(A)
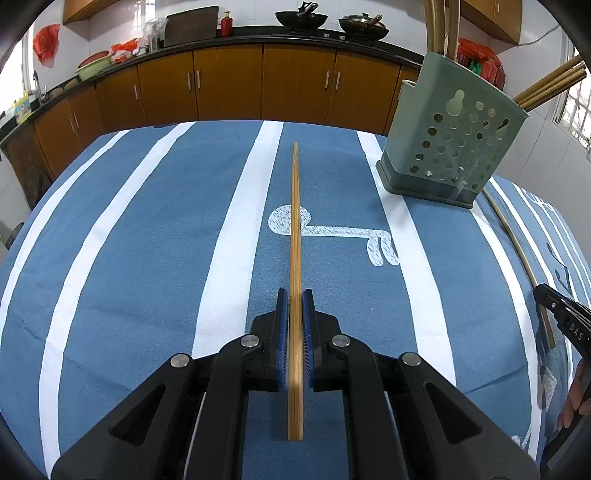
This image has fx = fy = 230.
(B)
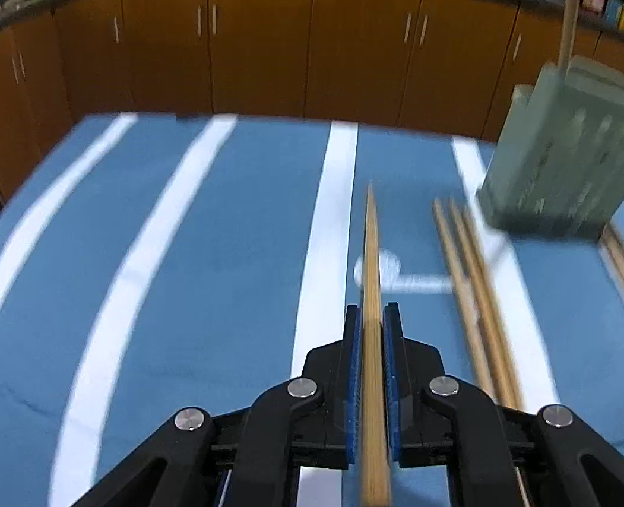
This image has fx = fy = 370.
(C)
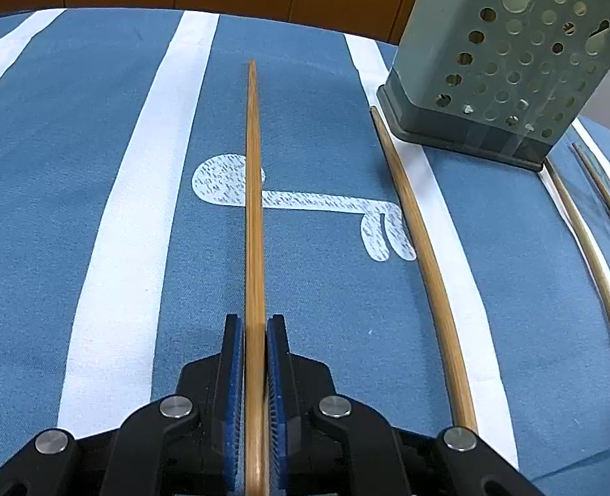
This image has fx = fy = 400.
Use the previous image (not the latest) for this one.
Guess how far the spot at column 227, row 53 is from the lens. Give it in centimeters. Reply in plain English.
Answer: The spot at column 227, row 53 lies at roughly 119.9cm from the camera.
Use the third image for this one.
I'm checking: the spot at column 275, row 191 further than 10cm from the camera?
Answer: yes
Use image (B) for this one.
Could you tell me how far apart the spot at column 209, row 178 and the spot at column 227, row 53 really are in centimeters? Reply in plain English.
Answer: The spot at column 209, row 178 and the spot at column 227, row 53 sit about 114.1cm from each other.
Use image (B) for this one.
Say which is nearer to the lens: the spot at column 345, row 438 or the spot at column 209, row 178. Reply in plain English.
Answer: Between the spot at column 209, row 178 and the spot at column 345, row 438, the nearer to the camera turns out to be the spot at column 345, row 438.
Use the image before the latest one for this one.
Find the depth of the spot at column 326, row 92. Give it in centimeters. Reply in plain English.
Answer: The spot at column 326, row 92 lies at roughly 131.2cm from the camera.
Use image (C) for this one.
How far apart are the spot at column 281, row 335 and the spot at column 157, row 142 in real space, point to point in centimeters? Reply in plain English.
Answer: The real-world distance between the spot at column 281, row 335 and the spot at column 157, row 142 is approximately 11.8cm.
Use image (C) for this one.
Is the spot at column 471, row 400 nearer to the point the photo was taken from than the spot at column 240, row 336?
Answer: no
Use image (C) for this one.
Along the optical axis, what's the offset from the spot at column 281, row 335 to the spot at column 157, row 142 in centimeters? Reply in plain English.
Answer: The front-to-back separation from the spot at column 281, row 335 back to the spot at column 157, row 142 is 6.9cm.
